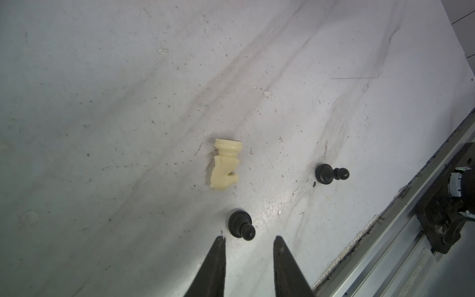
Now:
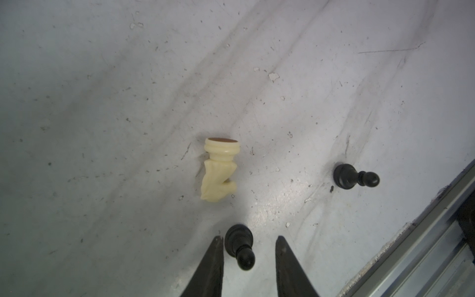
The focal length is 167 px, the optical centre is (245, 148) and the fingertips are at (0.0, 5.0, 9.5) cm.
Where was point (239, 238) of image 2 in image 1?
[241, 219]
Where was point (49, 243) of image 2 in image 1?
[82, 221]
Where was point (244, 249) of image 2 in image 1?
[246, 225]
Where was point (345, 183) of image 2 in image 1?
[325, 179]
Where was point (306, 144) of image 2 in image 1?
[294, 147]
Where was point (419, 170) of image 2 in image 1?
[383, 171]
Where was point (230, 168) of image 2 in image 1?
[235, 162]
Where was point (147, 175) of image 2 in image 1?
[166, 167]
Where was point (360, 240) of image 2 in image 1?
[338, 228]
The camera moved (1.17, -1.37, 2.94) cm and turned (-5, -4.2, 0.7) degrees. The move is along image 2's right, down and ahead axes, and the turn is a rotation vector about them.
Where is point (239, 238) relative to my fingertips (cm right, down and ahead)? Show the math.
In image 1: (241, 219)
Lens distortion: small
Without the rotation = (241, 219) rotated by (5, 4.2, -0.7) degrees = (254, 202)
Shift in y = 202 - 238 = -36 px
Pixels from centre = 202 - 148 = 54 px
Depth = (focal length * move down - pixels from centre * move ahead) / shift = (167 * (-1.37) - 54 * 2.94) / (-36) = (-228.79 - 158.76) / (-36) = -387.55 / (-36) = 10.8 cm
Right of the camera: about -0.4 cm
Down from the camera: about 5.4 cm
From the fingertips = (right, down, depth) - fingertips = (-0.4, 5.4, 10.8) - (0.0, 5.0, 9.5) = (-0.4, 0.4, 1.3) cm
Between the fingers? maybe
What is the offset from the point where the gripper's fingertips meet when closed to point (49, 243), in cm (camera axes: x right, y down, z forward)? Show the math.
In image 1: (82, 221)
Lens distortion: small
Without the rotation = (82, 221) rotated by (5, 4.2, -0.7) degrees = (110, 202)
Shift in x = 110 - 49 = 61 px
Pixels from centre = 110 - 245 = -135 px
Depth = (focal length * move right - pixels from centre * move ahead) / shift = (167 * 1.17 - (-135) * 2.94) / 61 = (195.39 - (-396.9)) / 61 = 592.29 / 61 = 9.7 cm
Right of the camera: about -11.4 cm
Down from the camera: about 5.1 cm
From the fingertips = (right, down, depth) - fingertips = (-11.4, 5.1, 9.7) - (0.0, 5.0, 9.5) = (-11.4, 0.1, 0.2) cm
Between the fingers? no
